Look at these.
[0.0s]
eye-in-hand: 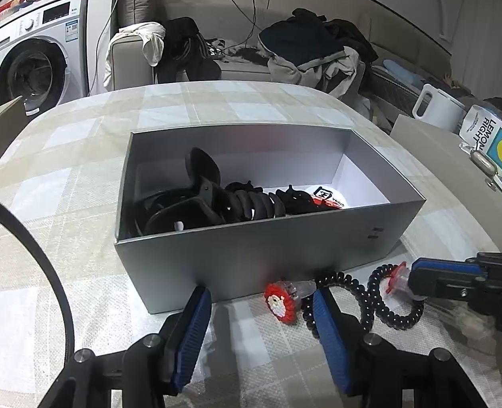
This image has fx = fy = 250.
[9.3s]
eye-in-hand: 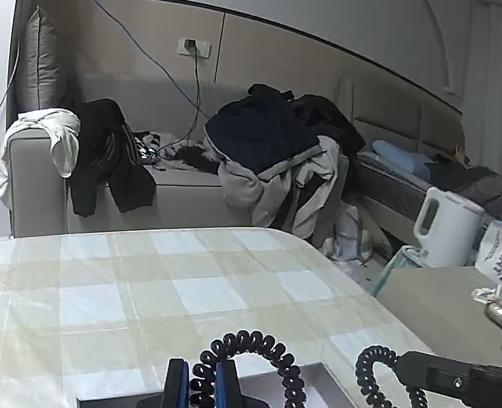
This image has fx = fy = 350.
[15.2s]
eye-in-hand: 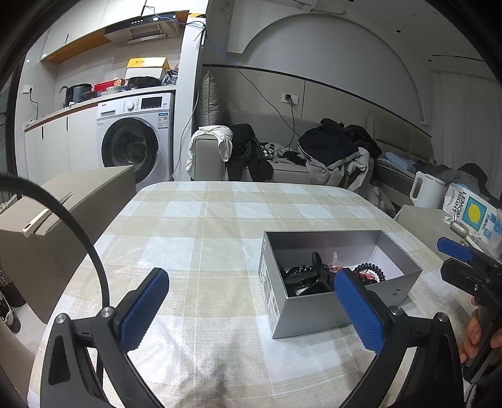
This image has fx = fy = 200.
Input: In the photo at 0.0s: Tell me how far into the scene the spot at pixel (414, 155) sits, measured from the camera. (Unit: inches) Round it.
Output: The spot at pixel (414, 155) is at a depth of 15 inches.
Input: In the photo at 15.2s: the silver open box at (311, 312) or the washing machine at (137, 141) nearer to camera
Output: Between the silver open box at (311, 312) and the washing machine at (137, 141), the lens is nearest to the silver open box.
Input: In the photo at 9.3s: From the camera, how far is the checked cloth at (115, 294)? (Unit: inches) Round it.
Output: The distance from the camera to the checked cloth at (115, 294) is 15 inches.
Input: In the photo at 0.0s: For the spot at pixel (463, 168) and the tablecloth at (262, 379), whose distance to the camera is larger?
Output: When the spot at pixel (463, 168) and the tablecloth at (262, 379) are compared by camera distance, the farther is the spot at pixel (463, 168).
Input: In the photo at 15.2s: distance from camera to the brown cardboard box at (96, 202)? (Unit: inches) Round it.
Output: The camera sees the brown cardboard box at (96, 202) at a depth of 13 inches.
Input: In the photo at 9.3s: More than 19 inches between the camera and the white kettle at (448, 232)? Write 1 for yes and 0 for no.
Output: 1
